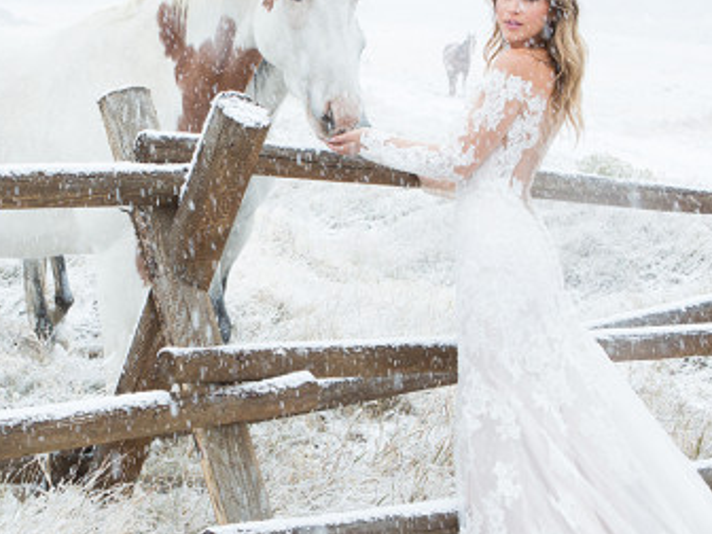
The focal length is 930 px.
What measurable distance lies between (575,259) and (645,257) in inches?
27.6

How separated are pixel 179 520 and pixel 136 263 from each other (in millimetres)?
1079

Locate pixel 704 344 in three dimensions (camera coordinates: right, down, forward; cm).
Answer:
(125, 28, 357)

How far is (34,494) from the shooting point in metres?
2.86

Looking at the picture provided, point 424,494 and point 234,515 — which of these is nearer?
point 234,515

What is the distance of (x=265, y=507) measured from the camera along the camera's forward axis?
2476mm

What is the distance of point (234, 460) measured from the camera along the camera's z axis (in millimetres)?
2491

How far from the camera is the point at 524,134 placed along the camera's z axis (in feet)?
8.17

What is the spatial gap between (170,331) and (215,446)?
333 millimetres

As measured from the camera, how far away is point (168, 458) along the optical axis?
356 centimetres

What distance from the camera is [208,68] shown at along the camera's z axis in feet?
12.1

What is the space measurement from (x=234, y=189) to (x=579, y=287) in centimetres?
803

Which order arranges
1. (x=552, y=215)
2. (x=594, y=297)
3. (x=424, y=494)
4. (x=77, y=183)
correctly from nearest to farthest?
(x=77, y=183)
(x=424, y=494)
(x=594, y=297)
(x=552, y=215)

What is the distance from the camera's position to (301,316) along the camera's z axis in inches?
249

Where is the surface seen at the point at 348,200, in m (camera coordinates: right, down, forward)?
(-0.13, -0.93, 12.94)

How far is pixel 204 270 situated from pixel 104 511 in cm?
84

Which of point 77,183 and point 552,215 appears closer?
point 77,183

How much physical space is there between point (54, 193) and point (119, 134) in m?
0.42

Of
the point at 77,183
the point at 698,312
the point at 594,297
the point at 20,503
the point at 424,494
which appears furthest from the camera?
the point at 594,297

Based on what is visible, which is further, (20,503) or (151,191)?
(20,503)

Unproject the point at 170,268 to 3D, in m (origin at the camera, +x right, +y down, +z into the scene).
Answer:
(-0.50, 0.00, 2.43)

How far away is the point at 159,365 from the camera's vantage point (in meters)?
2.34

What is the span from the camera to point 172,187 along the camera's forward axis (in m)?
2.41
